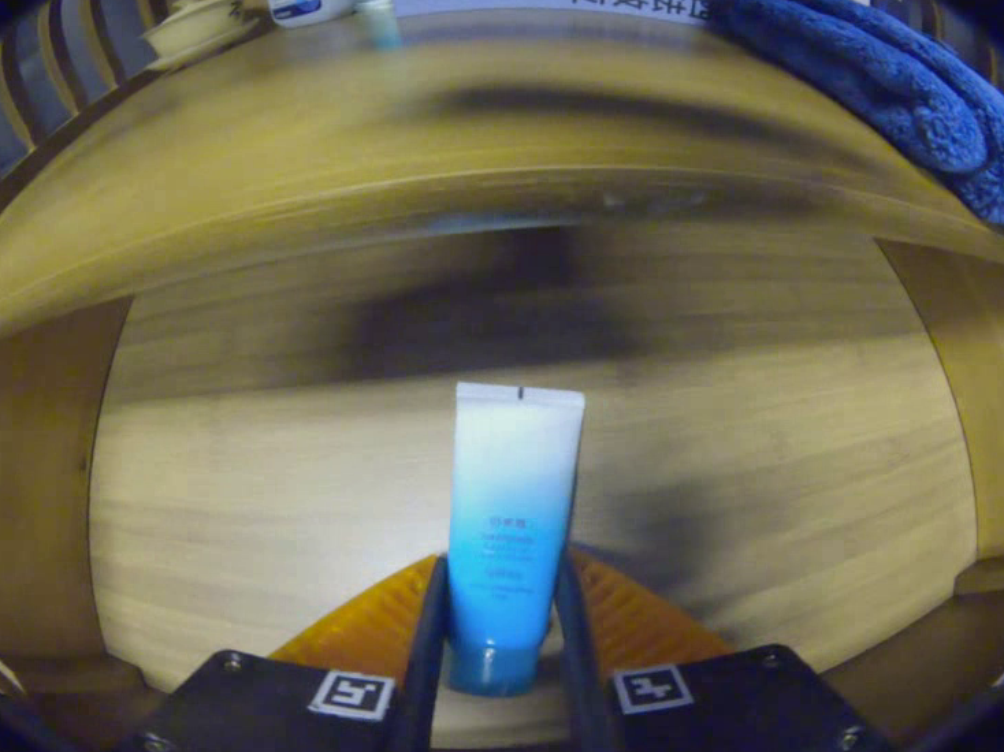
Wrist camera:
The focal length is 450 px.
* **the soft white-to-blue plastic tube span across:** 3.4 cm
* **the soft white-to-blue plastic tube at [509, 527]–the open wooden drawer at [783, 487] distance:** 11.4 cm
* **the soft white-to-blue plastic tube vs the open wooden drawer nearer:** the soft white-to-blue plastic tube
